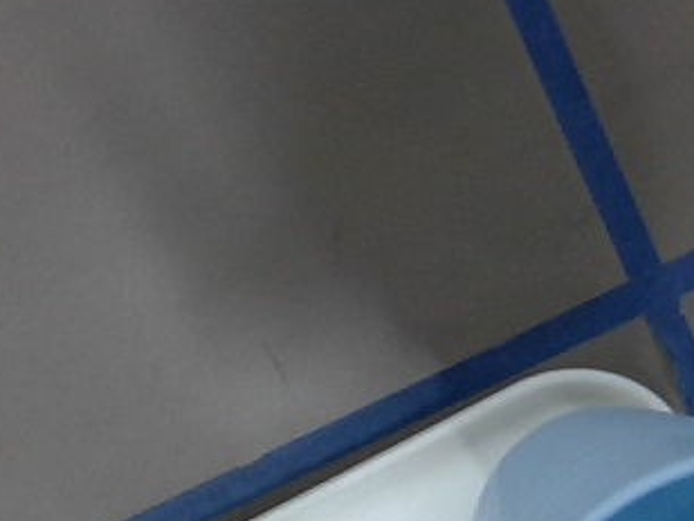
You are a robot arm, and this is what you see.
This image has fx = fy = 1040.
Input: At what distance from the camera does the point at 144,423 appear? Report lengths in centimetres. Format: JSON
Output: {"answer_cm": 28.6}
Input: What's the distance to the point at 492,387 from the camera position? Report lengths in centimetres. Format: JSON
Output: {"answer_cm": 28.6}
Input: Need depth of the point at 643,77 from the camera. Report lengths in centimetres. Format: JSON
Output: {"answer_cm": 27.7}
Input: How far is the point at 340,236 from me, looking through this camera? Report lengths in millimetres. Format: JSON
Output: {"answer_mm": 281}
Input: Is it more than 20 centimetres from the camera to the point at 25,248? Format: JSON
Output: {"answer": true}
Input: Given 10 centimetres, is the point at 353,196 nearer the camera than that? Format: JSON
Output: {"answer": false}
